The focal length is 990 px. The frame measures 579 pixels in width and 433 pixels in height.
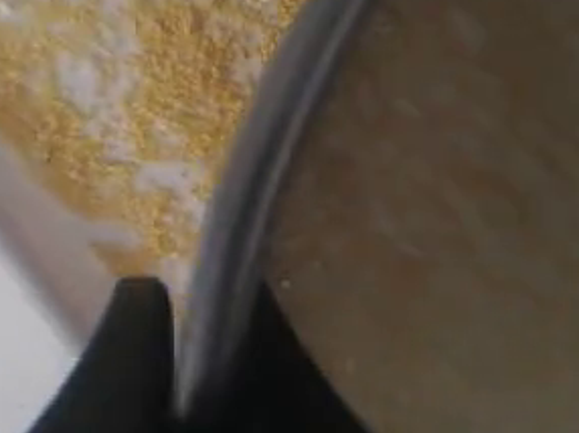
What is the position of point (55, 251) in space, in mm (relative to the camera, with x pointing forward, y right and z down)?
(209, -49, 8)

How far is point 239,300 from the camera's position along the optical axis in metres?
0.109

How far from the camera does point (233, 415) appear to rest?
3.50 inches

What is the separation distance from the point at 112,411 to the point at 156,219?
127mm

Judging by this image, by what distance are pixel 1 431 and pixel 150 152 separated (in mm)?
68

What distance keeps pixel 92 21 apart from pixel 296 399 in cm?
13.5

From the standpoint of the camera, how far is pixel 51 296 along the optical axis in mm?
207

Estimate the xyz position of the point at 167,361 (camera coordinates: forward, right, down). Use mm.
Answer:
(97, -12, 14)

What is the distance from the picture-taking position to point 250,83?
211 mm

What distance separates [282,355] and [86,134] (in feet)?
0.401

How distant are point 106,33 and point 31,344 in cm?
6.9

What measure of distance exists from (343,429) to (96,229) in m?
0.134

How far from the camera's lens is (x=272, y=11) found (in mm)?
209

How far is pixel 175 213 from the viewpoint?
21.3 centimetres

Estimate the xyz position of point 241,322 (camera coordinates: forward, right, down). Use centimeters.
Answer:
(10.4, -0.5, 1.1)

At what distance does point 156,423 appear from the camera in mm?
87

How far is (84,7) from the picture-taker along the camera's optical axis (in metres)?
0.206

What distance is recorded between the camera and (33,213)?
0.682 ft
